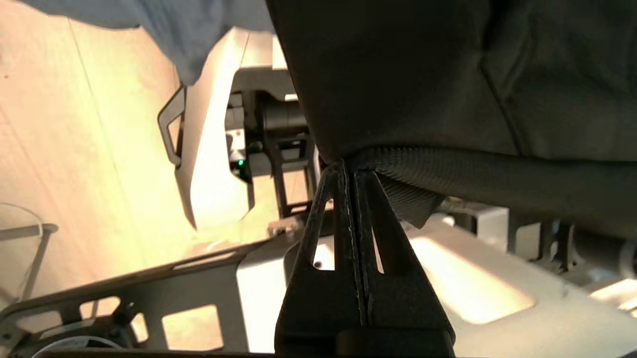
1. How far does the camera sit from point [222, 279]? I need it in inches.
~13.2 inches.
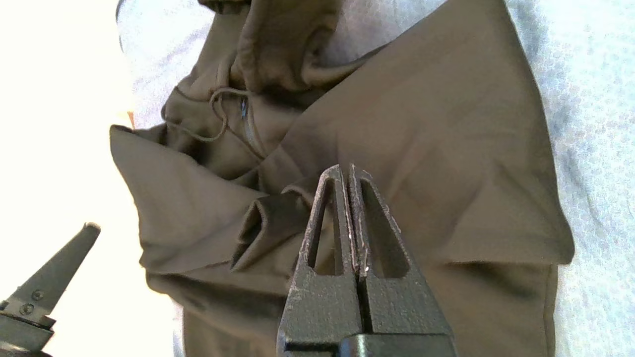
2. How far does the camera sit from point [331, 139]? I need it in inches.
~12.4 inches.
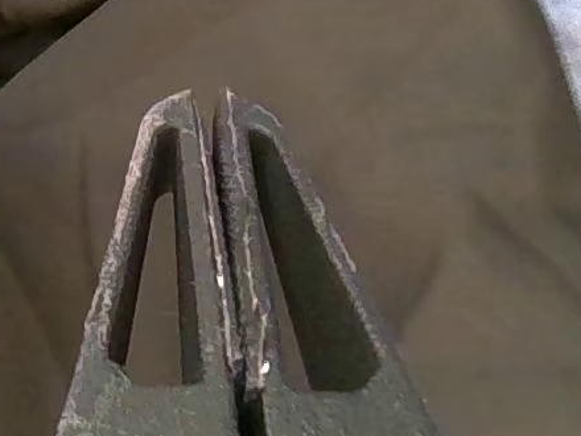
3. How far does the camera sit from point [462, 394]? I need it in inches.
~10.3 inches.
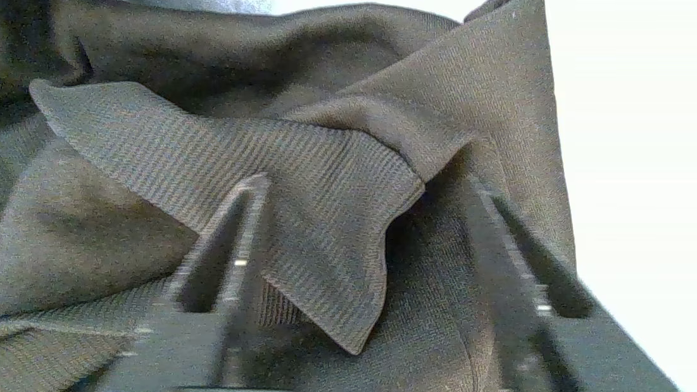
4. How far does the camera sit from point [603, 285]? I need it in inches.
~7.9 inches.
